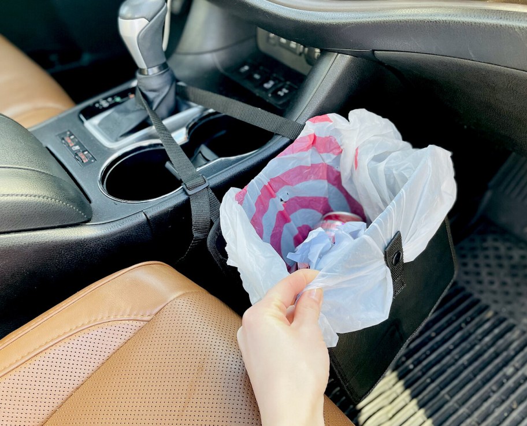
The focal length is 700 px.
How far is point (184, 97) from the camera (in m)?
0.915
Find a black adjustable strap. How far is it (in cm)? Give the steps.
Location: (191, 186)
Endpoints: (137, 89), (222, 267)
Apparent size = sqrt((222 - 137)^2 + (267 - 89)^2) = 197 px
True size: about 22.1 cm
Distance = focal length * true size / apparent size = 700 * 22.1 / 197 = 78.5 cm
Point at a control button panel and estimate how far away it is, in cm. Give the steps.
Location: (267, 80)
Endpoints: (234, 67), (296, 90)
Apparent size = sqrt((296 - 234)^2 + (90 - 67)^2) = 66 px
True size: about 9.1 cm
Distance = focal length * true size / apparent size = 700 * 9.1 / 66 = 96.5 cm
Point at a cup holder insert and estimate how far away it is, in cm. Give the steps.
Location: (199, 147)
Endpoints: (103, 189), (268, 131)
Apparent size = sqrt((268 - 103)^2 + (189 - 131)^2) = 175 px
True size: about 22.3 cm
Distance = focal length * true size / apparent size = 700 * 22.3 / 175 = 89.2 cm
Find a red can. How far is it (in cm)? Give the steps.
Location: (336, 222)
Endpoints: (313, 228), (357, 215)
Apparent size = sqrt((357 - 313)^2 + (228 - 215)^2) = 46 px
True size: about 5.4 cm
Distance = focal length * true size / apparent size = 700 * 5.4 / 46 = 82.2 cm
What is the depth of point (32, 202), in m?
0.725
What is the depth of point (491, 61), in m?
0.701
